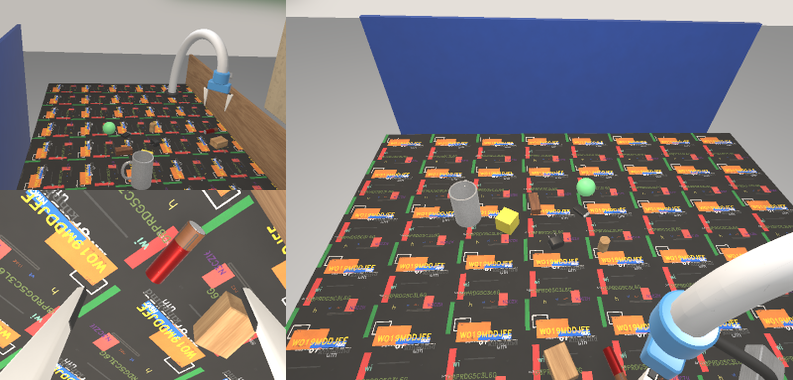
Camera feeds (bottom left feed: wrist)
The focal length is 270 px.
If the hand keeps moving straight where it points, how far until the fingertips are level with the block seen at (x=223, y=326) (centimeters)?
About 8.4 centimeters, forward only.
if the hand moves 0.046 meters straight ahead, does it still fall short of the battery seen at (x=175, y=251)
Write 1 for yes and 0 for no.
1
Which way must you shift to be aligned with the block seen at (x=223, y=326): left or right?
It's right for the block seen at (x=223, y=326).
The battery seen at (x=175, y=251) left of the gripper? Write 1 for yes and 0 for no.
0
